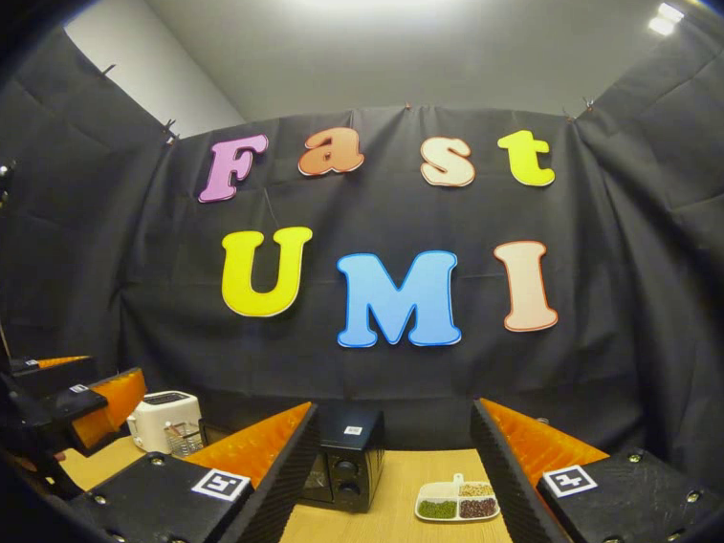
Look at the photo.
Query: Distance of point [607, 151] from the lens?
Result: 0.755 meters
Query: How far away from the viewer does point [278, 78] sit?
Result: 1.938 meters
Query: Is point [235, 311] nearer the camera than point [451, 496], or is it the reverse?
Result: Point [451, 496]
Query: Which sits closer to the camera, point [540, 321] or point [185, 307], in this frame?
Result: Point [540, 321]
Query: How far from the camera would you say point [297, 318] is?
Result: 0.864 meters
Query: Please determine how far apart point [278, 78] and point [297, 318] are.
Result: 2.249 meters
